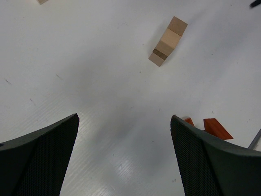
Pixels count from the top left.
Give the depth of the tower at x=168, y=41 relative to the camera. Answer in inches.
10.8 in
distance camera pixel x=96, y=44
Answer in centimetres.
33.0 cm
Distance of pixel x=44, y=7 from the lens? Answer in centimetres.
32.6 cm
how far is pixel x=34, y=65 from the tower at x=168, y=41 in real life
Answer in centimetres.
25.2 cm
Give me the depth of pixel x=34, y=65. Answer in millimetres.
300 mm
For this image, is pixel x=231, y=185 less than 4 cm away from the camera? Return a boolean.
False
